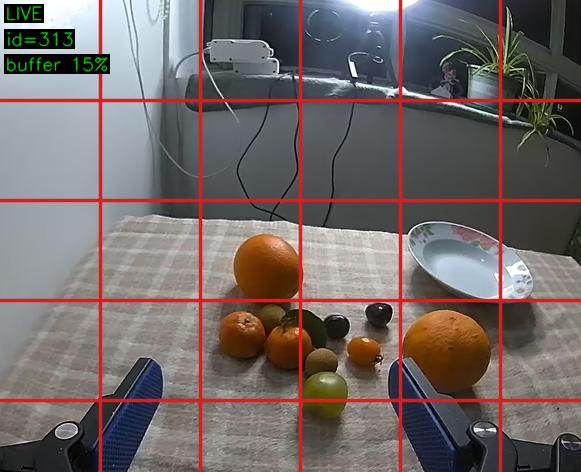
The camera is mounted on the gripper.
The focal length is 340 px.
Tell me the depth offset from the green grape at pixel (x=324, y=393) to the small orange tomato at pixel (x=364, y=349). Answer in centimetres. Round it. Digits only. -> 5
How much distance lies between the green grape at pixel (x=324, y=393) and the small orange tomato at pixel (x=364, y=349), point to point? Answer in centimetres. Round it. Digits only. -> 6
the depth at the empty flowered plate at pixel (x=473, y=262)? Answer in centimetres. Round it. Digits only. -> 41
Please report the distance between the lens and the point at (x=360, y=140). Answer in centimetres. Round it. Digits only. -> 69
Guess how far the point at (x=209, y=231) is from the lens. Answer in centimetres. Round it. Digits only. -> 44
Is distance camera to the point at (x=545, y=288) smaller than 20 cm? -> no
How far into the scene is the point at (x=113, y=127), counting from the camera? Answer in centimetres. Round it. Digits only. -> 45
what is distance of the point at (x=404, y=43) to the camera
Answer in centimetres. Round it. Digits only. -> 122
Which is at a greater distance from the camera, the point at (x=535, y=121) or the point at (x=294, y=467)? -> point at (x=535, y=121)
